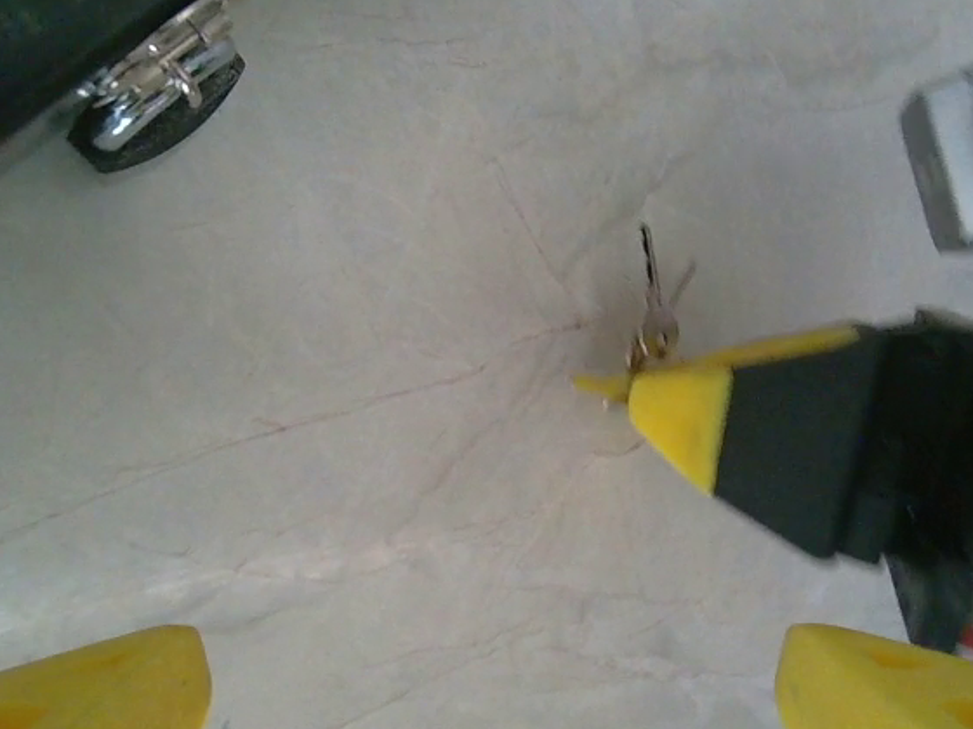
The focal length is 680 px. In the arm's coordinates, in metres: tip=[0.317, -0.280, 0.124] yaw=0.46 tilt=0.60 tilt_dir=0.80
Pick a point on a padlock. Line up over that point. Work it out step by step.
Padlock: at (153, 99)
Where the gripper would land: (274, 454)
Error right in the image ≈ -0.028 m
Error up in the image ≈ 0.075 m
Image right, in the arm's axes = (cos(yaw), sin(yaw)) = (cos(0.46), sin(0.46)) = (0.896, 0.444)
Image up, in the arm's axes = (-sin(yaw), cos(yaw)) = (-0.444, 0.896)
Move = error right · image right + error up · image up = -0.028 · (0.896, 0.444) + 0.075 · (-0.444, 0.896) = (-0.058, 0.055) m
New position = tip + move = (0.317, -0.280) + (-0.058, 0.055) = (0.259, -0.225) m
Distance to move = √((-0.058)² + 0.055²) = 0.080 m
Lined up already (within 0.02 m)? 0.080 ≥ 0.02, so no
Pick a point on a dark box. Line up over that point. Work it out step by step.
Dark box: at (28, 54)
Where the gripper would land: (274, 454)
Error right in the image ≈ -0.043 m
Error up in the image ≈ 0.074 m
Image right, in the arm's axes = (cos(yaw), sin(yaw)) = (cos(0.46), sin(0.46)) = (0.896, 0.444)
Image up, in the arm's axes = (-sin(yaw), cos(yaw)) = (-0.444, 0.896)
Move = error right · image right + error up · image up = -0.043 · (0.896, 0.444) + 0.074 · (-0.444, 0.896) = (-0.071, 0.047) m
New position = tip + move = (0.317, -0.280) + (-0.071, 0.047) = (0.246, -0.233) m
Distance to move = √((-0.071)² + 0.047²) = 0.085 m
Lined up already (within 0.02 m)? 0.085 ≥ 0.02, so no
